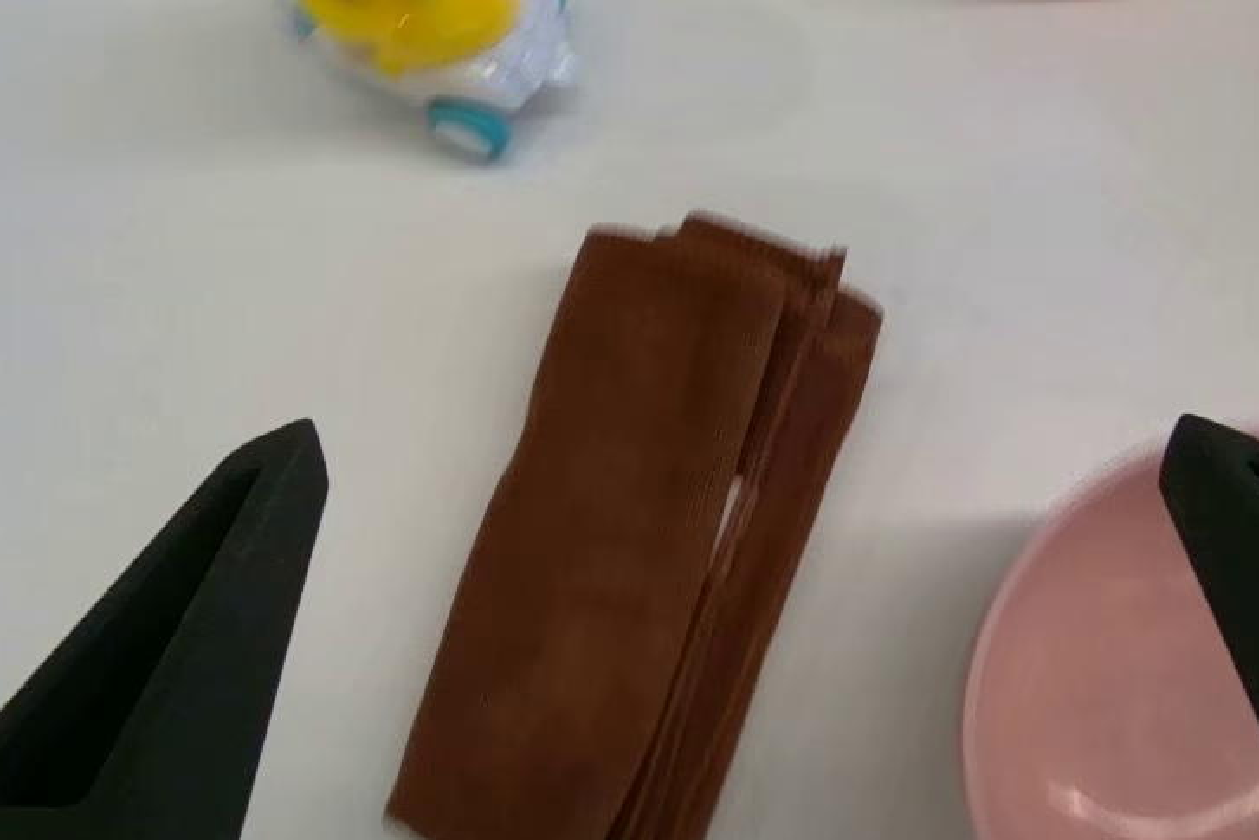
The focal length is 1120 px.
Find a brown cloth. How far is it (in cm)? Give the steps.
Pixel: (707, 352)
Opposite edges: (492, 499), (783, 601)
Apparent size = √((783 − 492)² + (601 − 499)²) = 308 px
True size ≈ 8.3 cm
Depth = focal length × true size / apparent size = 1120 × 8.3 / 308 = 30.2 cm
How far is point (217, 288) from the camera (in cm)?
33.9
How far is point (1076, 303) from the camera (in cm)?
33.8
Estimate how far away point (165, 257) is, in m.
0.341
